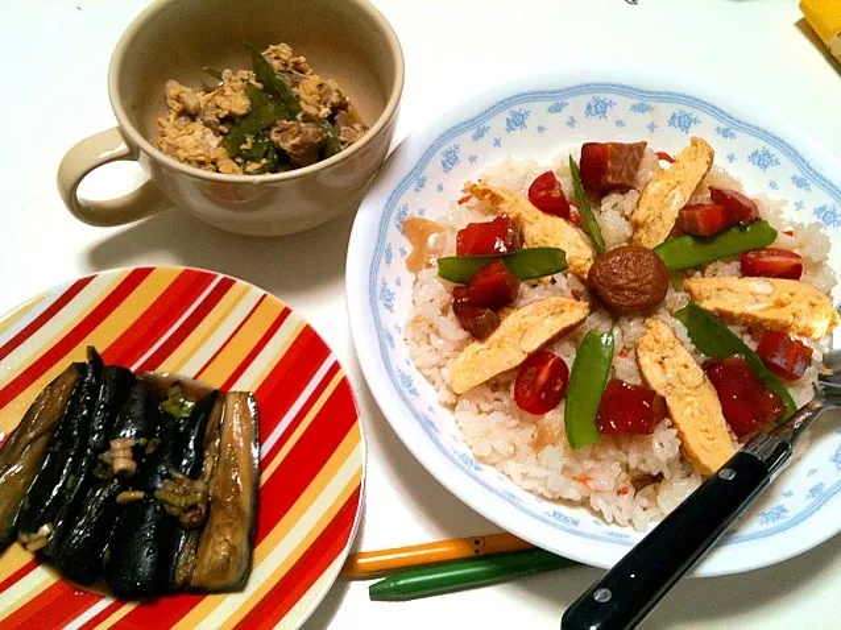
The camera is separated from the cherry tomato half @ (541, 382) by 51.1 centimetres.
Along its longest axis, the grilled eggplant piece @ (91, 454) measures 8.7 centimetres.
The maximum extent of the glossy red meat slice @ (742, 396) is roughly 3.7 centimetres.
